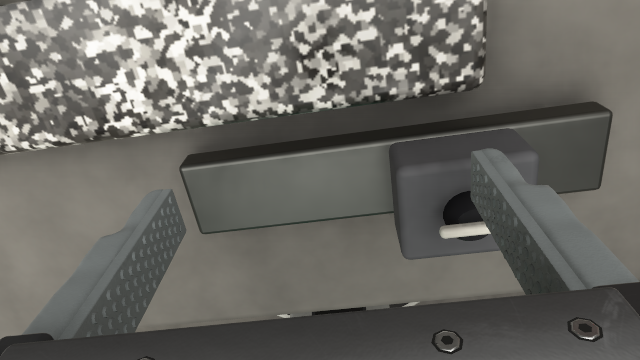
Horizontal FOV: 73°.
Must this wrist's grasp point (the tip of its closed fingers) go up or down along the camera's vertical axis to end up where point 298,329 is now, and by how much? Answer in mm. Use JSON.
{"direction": "down", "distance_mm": 21}

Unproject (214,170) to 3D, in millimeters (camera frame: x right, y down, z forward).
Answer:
(-55, -5, 229)

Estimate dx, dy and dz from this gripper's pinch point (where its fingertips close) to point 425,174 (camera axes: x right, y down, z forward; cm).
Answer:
(4.4, -0.7, 1.9)

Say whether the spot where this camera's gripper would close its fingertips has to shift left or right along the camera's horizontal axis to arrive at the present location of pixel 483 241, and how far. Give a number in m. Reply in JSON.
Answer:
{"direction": "right", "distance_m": 0.074}

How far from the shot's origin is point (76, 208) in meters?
0.274

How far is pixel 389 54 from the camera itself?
0.198 meters

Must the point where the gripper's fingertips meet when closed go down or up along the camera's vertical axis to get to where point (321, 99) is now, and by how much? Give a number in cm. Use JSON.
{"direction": "up", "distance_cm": 4.3}

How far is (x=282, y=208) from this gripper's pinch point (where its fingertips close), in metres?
0.078

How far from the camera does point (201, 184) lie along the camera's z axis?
0.764ft

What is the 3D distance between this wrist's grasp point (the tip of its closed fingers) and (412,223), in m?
0.053

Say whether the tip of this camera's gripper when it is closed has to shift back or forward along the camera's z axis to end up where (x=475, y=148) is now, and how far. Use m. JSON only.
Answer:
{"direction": "forward", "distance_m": 0.025}

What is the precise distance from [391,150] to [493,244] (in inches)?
2.49

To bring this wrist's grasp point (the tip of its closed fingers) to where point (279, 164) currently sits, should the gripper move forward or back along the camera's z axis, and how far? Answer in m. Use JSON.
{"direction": "forward", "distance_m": 0.061}

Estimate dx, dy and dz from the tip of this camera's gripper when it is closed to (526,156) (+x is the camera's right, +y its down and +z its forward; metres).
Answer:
(0.085, -0.015, 0.015)

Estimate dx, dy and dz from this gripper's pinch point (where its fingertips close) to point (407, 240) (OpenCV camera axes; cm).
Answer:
(4.0, 2.3, 3.5)

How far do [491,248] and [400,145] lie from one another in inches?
2.48

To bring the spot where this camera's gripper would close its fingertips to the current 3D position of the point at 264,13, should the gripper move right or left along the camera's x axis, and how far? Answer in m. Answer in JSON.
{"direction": "left", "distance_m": 0.025}

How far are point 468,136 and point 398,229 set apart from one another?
0.178 feet

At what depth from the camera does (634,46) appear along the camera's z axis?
0.723ft

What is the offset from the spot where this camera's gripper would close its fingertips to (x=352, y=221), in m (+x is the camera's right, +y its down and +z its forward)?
(0.020, 0.021, 0.109)
